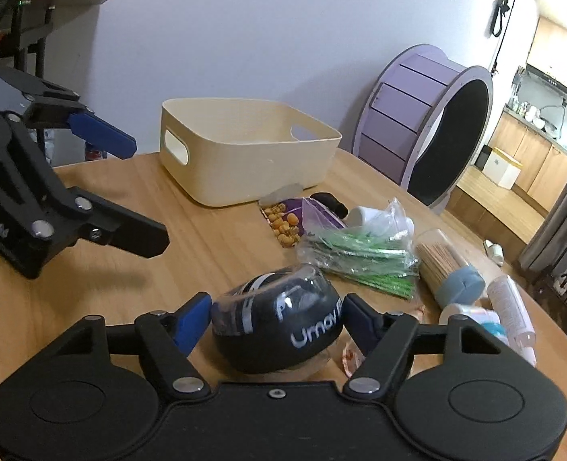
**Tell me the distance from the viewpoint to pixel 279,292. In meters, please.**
0.125 meters

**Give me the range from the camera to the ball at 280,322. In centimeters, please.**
11.9 centimeters

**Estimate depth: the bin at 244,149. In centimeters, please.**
25.1 centimeters

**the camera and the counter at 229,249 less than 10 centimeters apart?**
no

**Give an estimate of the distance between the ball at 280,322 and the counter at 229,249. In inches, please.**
5.5 inches

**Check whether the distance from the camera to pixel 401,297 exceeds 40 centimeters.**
no

